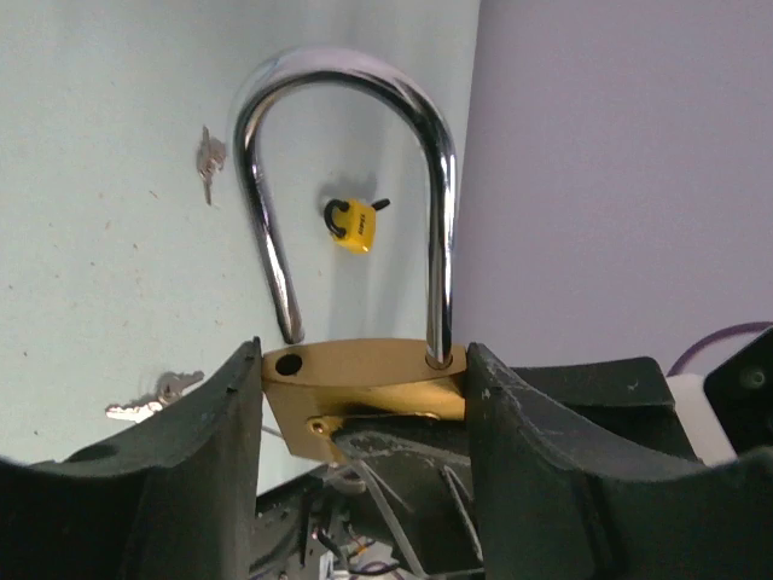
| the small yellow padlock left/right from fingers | 2.3 cm left. |
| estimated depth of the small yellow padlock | 50.1 cm. |
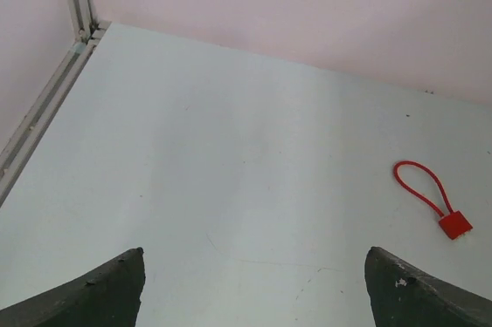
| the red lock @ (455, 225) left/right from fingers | 26.4 cm right. |
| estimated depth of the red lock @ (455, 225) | 49.5 cm. |
